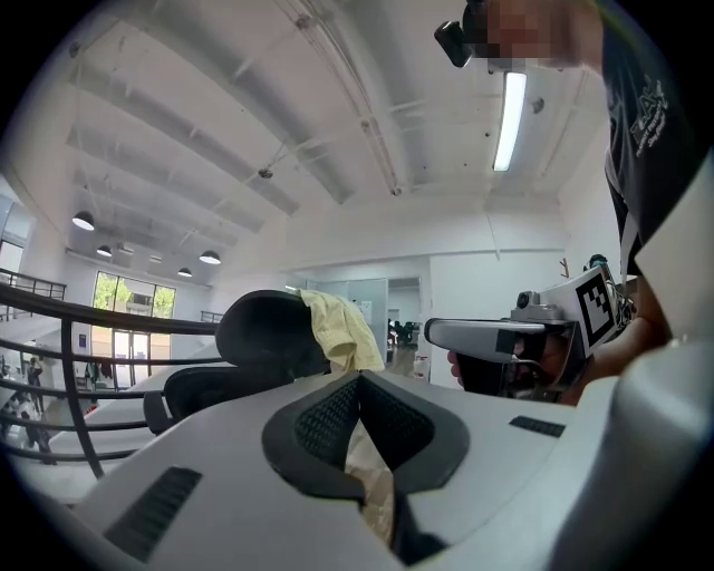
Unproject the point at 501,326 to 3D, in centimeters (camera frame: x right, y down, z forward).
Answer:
(11.9, 3.4, 11.3)

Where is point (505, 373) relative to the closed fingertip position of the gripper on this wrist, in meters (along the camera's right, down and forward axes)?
(0.149, 0.039, 0.022)

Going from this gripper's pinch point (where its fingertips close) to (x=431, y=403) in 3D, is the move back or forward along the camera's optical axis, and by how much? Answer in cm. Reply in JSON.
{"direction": "back", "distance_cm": 4.5}

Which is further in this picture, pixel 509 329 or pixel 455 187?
pixel 455 187

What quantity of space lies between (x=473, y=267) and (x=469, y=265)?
7.3 cm

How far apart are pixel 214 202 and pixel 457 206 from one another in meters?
5.054

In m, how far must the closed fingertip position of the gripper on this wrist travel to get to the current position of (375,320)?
4.023

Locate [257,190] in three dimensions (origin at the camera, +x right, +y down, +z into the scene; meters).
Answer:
(-1.999, -1.906, 2.791)

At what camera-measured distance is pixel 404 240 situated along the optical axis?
2.766 m

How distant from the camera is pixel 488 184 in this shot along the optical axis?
2155 millimetres

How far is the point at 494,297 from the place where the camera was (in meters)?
2.164

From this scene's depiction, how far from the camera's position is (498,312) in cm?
211.6

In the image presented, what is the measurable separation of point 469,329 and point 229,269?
6379 millimetres

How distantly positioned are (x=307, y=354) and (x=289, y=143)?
291.6cm

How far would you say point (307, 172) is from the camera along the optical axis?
8.431ft

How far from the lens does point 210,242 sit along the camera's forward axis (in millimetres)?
4129

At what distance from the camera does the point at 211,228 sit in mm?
3739

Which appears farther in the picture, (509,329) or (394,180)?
(394,180)

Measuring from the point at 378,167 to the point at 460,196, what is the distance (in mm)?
1501

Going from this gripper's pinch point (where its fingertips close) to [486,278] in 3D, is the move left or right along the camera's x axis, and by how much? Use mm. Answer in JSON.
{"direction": "right", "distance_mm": 1996}

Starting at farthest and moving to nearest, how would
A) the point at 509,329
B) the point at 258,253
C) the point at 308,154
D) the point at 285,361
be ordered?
1. the point at 258,253
2. the point at 308,154
3. the point at 285,361
4. the point at 509,329

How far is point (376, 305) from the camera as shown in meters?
4.066

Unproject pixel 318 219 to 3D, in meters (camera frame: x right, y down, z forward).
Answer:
(-0.872, -1.483, 3.537)

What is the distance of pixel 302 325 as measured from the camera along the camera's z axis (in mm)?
298

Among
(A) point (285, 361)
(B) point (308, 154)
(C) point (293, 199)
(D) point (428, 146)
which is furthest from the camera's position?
(C) point (293, 199)

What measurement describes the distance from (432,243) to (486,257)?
0.914 metres
